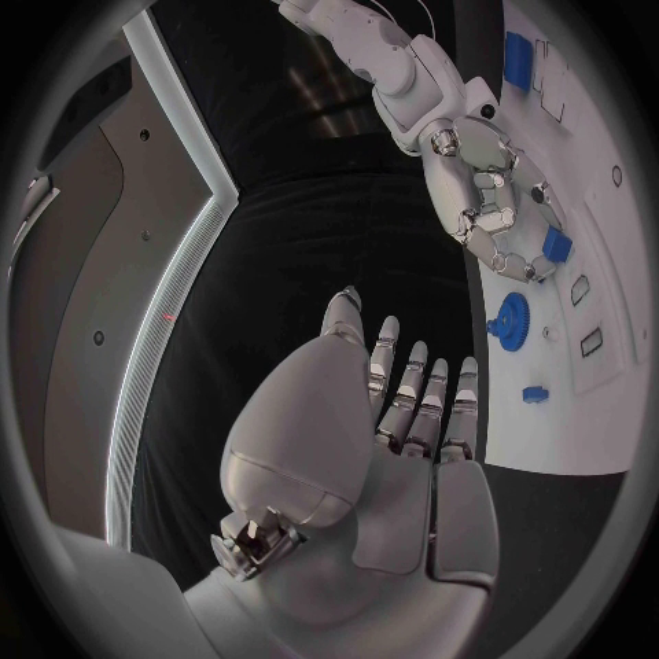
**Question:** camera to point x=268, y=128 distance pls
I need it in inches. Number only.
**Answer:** 33.7

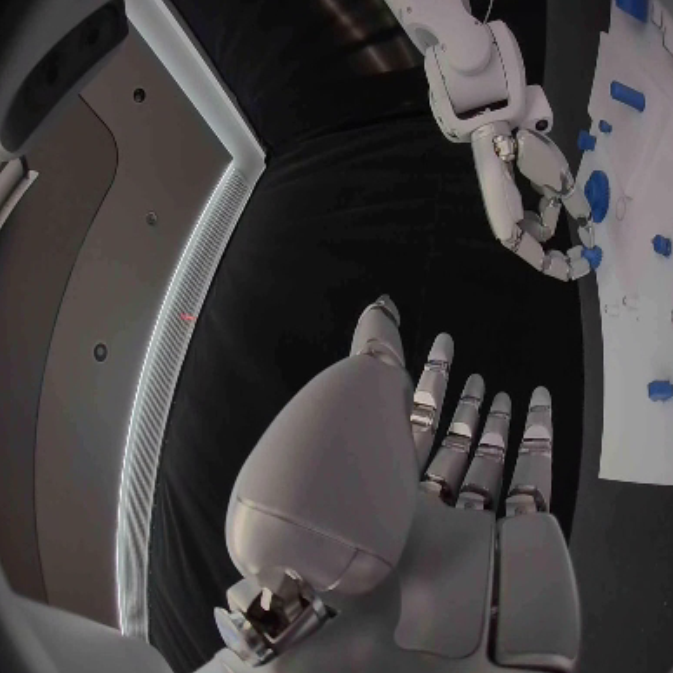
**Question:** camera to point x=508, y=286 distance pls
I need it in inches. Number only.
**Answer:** 16.3

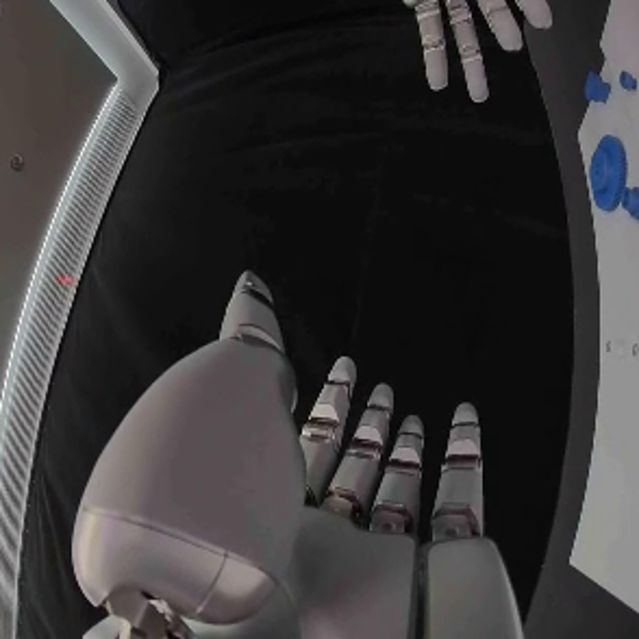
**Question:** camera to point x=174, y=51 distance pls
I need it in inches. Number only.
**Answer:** 41.5

